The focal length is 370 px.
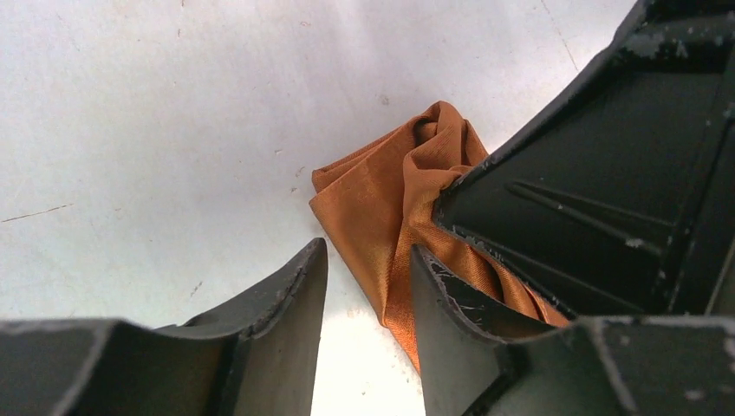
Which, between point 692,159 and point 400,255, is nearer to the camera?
point 692,159

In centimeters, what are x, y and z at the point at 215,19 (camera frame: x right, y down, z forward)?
(-7.3, -9.1, 17.6)

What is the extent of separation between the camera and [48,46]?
163 mm

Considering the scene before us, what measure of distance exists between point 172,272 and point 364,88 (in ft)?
0.409

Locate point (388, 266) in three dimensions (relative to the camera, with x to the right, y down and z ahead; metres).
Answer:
(0.009, 0.025, 0.165)

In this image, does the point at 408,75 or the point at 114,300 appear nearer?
the point at 114,300

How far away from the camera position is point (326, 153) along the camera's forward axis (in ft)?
0.592

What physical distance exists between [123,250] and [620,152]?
18.5cm

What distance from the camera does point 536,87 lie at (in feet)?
0.664

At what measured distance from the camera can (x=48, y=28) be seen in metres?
0.164

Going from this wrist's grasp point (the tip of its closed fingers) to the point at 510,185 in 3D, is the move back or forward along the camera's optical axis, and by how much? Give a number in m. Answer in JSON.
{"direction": "back", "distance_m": 0.040}

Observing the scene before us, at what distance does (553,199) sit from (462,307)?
1.56 inches

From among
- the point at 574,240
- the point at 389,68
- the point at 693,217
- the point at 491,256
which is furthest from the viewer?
the point at 389,68

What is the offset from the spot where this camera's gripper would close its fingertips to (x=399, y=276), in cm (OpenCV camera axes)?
(1.5, 1.2, 1.7)

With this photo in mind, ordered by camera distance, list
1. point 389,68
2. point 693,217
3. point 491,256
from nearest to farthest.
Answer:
point 693,217, point 491,256, point 389,68

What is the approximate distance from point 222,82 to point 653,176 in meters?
0.170

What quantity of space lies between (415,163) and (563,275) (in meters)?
0.068

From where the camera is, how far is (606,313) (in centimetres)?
8.4

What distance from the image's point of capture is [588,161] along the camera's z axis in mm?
89

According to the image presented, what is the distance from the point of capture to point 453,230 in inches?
5.20

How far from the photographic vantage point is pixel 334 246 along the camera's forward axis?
17.8 cm

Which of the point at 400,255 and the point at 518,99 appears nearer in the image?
the point at 400,255

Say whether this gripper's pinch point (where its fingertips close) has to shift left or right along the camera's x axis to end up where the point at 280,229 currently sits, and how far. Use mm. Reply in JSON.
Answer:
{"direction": "left", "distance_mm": 40}

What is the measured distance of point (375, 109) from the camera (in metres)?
0.186

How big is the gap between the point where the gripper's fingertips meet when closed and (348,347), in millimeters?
55

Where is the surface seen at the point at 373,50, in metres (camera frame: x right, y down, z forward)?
(0.002, -0.080, 0.188)

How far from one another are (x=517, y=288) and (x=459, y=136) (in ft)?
0.239
